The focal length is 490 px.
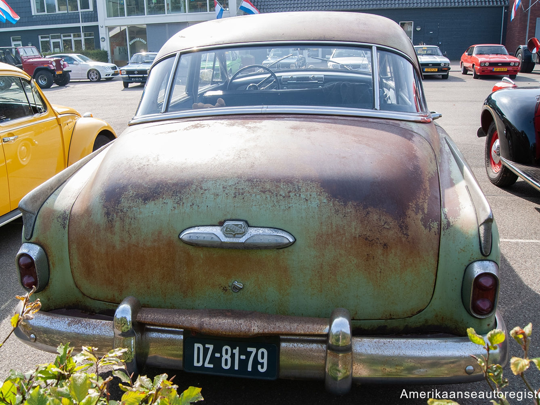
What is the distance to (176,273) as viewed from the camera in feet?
7.25

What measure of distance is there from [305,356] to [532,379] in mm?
1466

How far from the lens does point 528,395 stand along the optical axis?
2536 mm

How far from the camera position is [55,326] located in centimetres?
224

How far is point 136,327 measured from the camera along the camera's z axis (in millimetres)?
2120

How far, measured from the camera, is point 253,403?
248 centimetres

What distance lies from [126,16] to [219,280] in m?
36.5

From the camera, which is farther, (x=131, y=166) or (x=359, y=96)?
(x=359, y=96)

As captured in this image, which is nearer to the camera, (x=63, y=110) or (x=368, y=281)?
(x=368, y=281)

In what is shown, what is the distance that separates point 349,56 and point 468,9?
33.5m

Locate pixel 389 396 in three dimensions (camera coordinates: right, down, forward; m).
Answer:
(0.62, 1.00, 2.52)

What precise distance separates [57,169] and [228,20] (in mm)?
2677

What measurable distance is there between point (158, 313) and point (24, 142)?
10.9 ft

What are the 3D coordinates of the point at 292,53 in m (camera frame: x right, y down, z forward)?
(0.16, -1.07, 3.50)

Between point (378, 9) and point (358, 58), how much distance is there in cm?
3226

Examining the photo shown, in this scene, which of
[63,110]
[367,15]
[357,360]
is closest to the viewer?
[357,360]

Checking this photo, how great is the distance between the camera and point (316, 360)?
2042 millimetres

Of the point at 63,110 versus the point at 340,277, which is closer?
the point at 340,277

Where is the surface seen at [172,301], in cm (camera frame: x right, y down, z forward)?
(-45, 46, 224)

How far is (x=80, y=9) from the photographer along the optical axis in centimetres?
3534

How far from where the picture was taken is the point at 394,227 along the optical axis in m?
2.13

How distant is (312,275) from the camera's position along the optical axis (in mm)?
2131

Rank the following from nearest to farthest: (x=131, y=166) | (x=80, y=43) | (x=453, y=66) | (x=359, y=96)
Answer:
(x=131, y=166)
(x=359, y=96)
(x=453, y=66)
(x=80, y=43)
